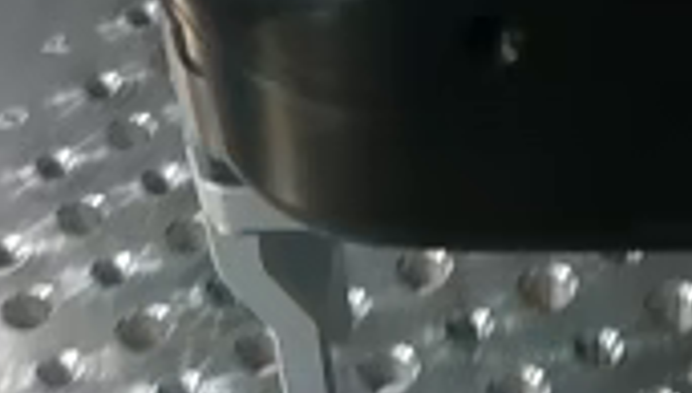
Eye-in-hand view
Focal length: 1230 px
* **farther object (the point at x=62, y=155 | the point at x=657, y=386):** point at x=62, y=155
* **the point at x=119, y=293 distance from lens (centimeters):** 20
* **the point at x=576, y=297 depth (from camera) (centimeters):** 19
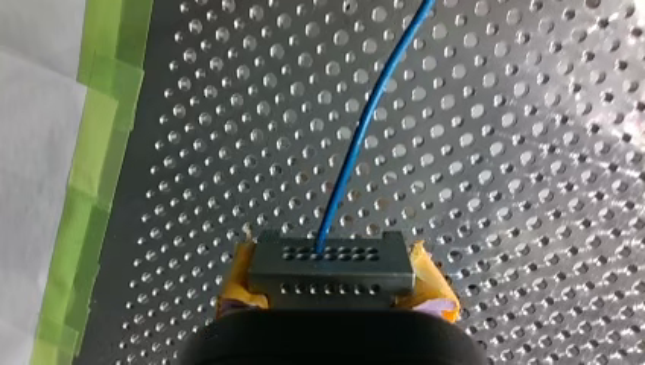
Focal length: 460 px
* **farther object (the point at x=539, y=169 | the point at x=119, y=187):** point at x=119, y=187
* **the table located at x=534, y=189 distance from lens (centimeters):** 30
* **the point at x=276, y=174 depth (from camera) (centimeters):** 33
